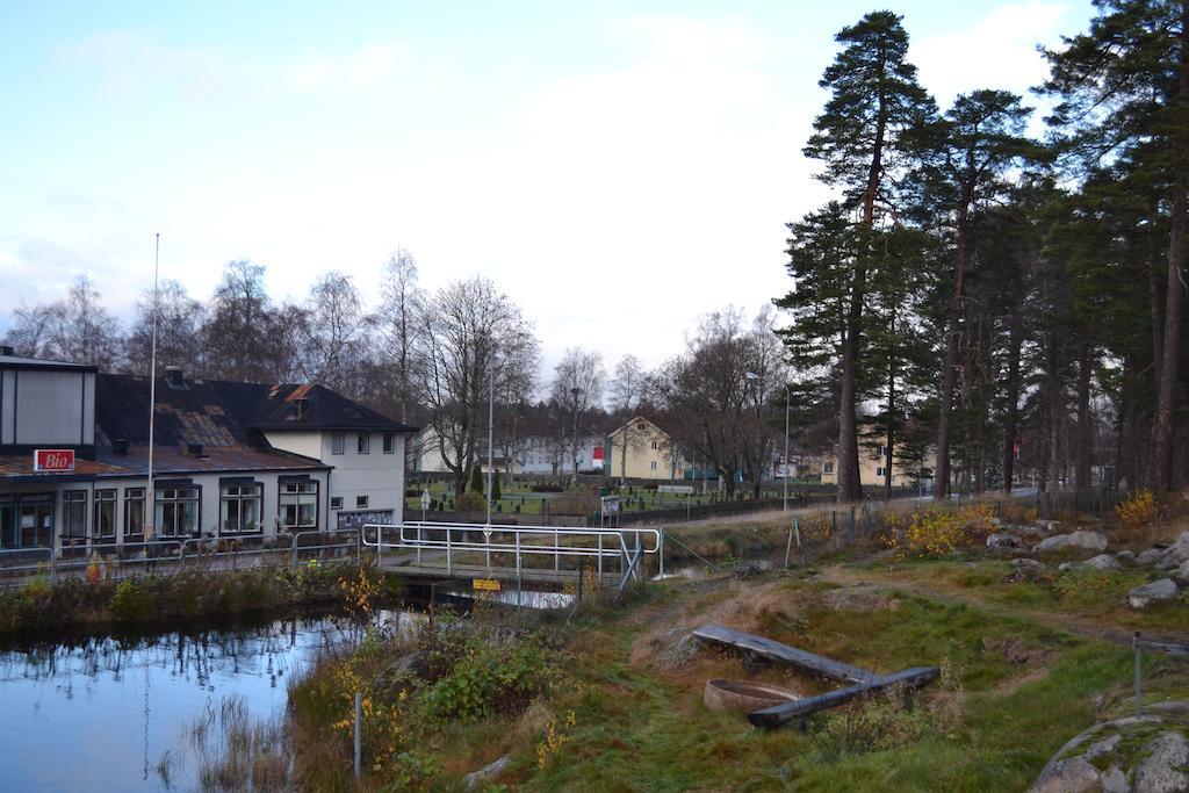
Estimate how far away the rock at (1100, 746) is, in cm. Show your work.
Edges: (1083, 754), (1121, 739)
Actual size ≈ 30.0 cm
Size in pixels = √((1121 - 1083)² + (754 - 739)²) = 41 px
Focal length ≈ 990 px
Distance from the camera = focal length · actual size / size in pixels = 990 · 30.0 / 41 = 724.4 cm
